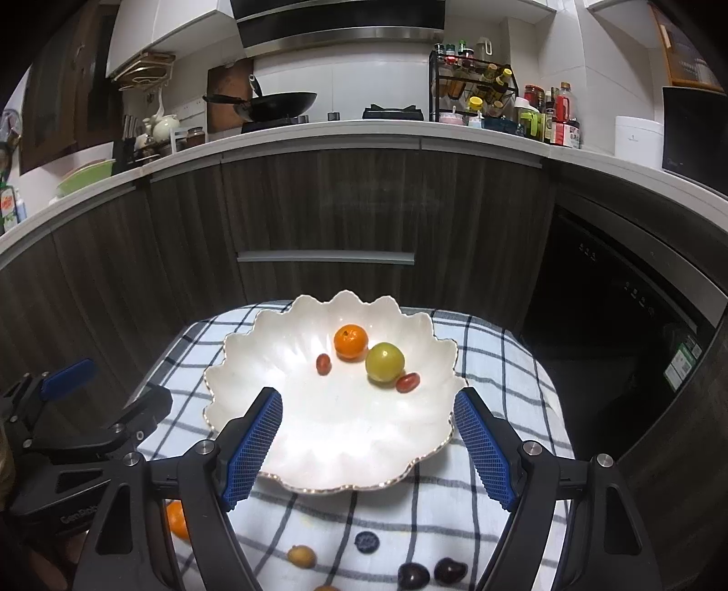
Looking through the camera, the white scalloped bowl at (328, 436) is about 28.5 centimeters away.
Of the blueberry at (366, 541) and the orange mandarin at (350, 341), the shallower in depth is the blueberry.
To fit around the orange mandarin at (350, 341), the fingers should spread 4.5 centimeters.
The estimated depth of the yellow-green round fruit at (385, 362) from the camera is 32.7 centimeters.
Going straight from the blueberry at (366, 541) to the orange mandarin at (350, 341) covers 24.2 centimeters.
